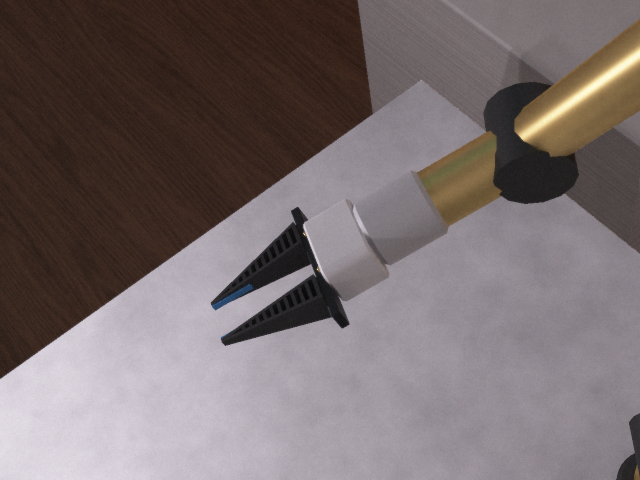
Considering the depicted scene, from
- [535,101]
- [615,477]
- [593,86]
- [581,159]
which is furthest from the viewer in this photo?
[581,159]

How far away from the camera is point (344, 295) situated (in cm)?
71.8

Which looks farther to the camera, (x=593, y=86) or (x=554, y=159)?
(x=554, y=159)

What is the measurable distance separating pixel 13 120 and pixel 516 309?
1715 mm

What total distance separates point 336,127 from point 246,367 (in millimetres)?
1345

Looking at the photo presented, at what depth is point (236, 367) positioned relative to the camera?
1153 millimetres

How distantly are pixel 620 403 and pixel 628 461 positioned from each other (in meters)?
0.08

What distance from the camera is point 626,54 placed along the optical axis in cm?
57.8

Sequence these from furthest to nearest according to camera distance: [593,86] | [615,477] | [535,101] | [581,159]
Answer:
1. [581,159]
2. [615,477]
3. [535,101]
4. [593,86]

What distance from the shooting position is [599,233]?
1.19m

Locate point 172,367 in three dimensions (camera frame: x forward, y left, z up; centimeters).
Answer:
(116.3, 15.2, -13.1)

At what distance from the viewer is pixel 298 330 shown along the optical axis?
1.17 metres

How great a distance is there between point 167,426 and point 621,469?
17.21 inches

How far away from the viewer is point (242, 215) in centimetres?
126.0

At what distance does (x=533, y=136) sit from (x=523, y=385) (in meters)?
0.48

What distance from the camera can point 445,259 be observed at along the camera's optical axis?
1.19m

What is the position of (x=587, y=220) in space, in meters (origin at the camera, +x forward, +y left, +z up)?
(1.199, -0.284, 0.021)

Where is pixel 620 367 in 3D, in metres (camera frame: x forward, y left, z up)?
(1.100, -0.292, -0.124)

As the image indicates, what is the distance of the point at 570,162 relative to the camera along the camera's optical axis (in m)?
0.68

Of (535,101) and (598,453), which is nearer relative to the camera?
(535,101)

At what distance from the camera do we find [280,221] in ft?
4.10

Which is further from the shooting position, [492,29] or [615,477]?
[492,29]

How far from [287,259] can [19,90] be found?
2.03m
